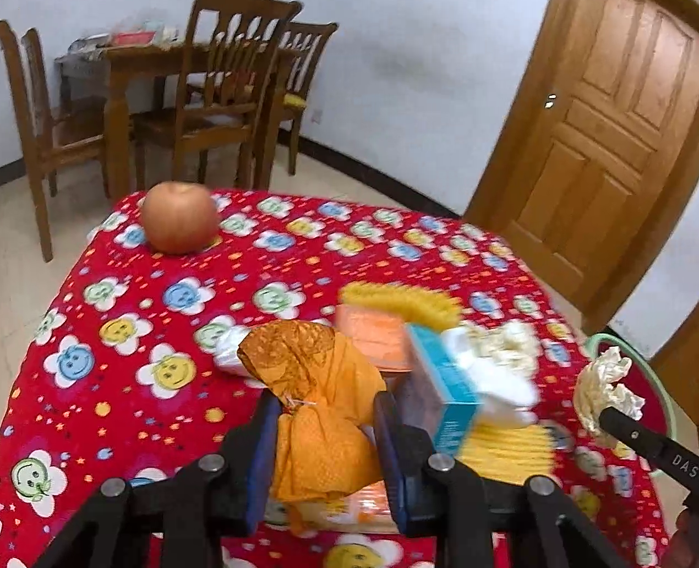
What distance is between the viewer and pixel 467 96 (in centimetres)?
145.6

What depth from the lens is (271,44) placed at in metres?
0.969

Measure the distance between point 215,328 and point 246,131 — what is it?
1162 millimetres

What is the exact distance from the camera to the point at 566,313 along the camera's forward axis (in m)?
1.562

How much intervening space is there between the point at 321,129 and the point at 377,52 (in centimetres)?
65.0

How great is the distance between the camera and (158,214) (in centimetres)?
25.4

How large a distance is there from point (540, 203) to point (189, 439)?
1.942 metres

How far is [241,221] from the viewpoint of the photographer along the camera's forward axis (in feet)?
1.144

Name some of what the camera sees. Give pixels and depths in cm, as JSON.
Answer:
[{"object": "red flowered tablecloth", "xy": [126, 389], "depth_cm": 17.0}, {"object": "orange crumpled wrapper", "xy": [319, 383], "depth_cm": 11.1}]

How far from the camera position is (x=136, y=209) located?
0.323m

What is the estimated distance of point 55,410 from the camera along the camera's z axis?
0.448ft

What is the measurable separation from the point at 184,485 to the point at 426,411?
12.6 centimetres

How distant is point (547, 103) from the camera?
1.379 metres

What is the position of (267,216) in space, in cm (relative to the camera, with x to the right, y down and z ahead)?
(-9.1, -7.7, 36.9)

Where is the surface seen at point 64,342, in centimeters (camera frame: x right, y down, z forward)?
(-19.9, 3.6, 17.2)

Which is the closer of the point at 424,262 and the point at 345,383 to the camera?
the point at 345,383

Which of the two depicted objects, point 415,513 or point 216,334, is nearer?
point 415,513

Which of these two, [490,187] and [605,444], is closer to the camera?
[605,444]
